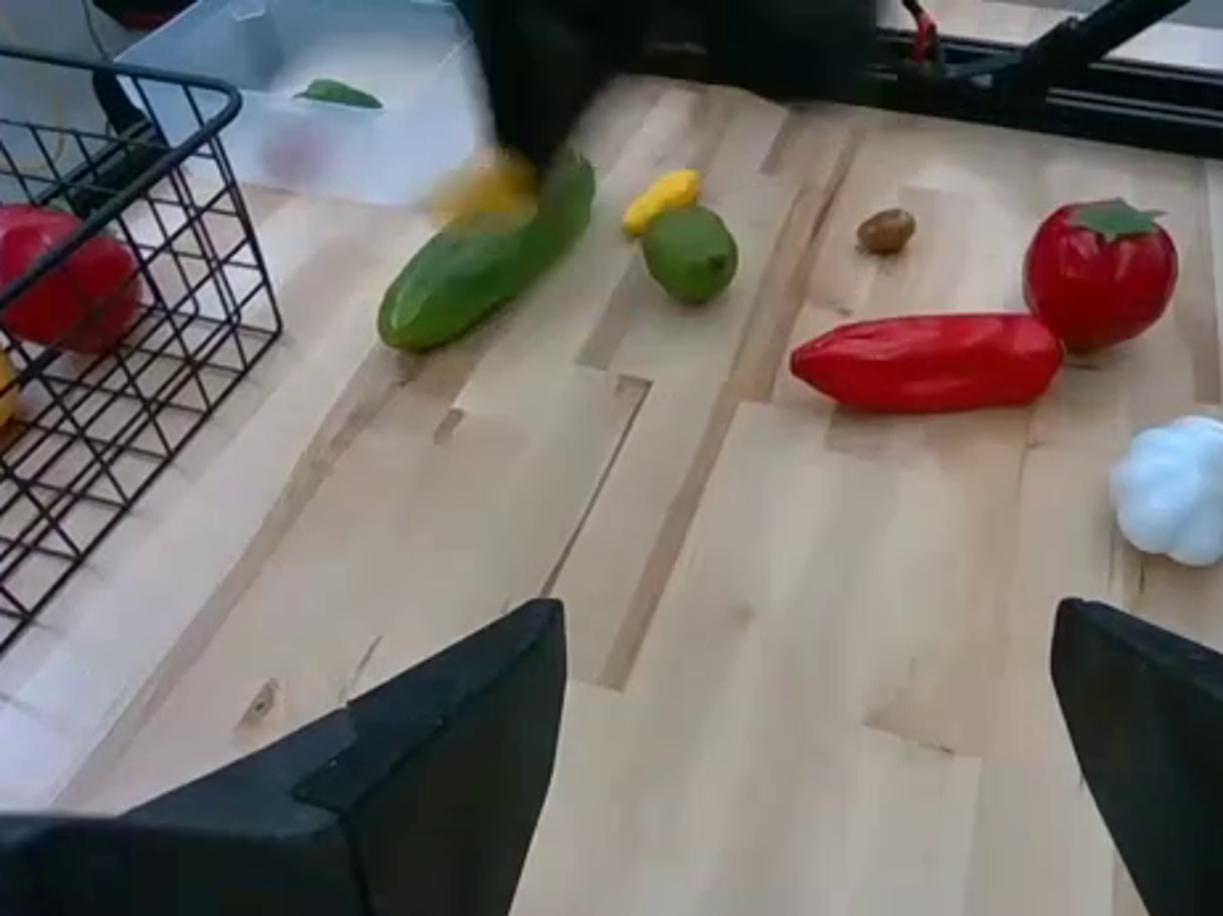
- From the viewpoint of the camera, is the cucumber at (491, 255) to the right or left of the green leaf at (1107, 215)?
- Left
- Is the red pepper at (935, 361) less broad than 0.06 metres? (yes/no)
- Yes
- To end up at the red pepper, should the cucumber be nudged left or right?
- Right
